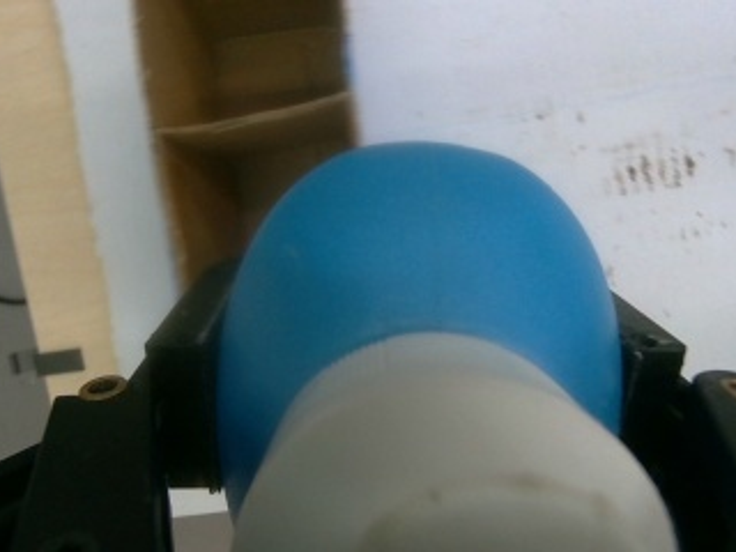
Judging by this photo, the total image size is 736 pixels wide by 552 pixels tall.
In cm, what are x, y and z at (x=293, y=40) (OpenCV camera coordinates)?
(-5.8, -18.3, 38.4)

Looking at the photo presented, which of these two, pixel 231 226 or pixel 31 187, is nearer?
pixel 231 226

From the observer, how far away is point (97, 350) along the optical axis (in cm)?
43.3

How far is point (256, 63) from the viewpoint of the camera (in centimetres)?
38.5

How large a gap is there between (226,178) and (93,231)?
0.149 meters

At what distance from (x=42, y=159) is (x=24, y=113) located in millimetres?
40

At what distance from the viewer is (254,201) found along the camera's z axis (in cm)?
40.0

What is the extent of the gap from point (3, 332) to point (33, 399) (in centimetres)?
16.7

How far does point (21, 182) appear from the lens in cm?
41.0

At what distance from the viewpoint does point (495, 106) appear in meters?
0.396

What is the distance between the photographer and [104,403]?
66mm

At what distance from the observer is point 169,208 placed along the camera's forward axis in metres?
0.238

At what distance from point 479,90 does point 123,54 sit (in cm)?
28.6

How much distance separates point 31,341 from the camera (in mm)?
1085

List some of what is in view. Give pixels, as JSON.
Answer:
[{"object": "close blue bottle", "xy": [417, 311]}]

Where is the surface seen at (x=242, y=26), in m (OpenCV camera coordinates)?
(-0.094, -0.187, 0.368)

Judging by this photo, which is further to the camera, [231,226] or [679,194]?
[679,194]
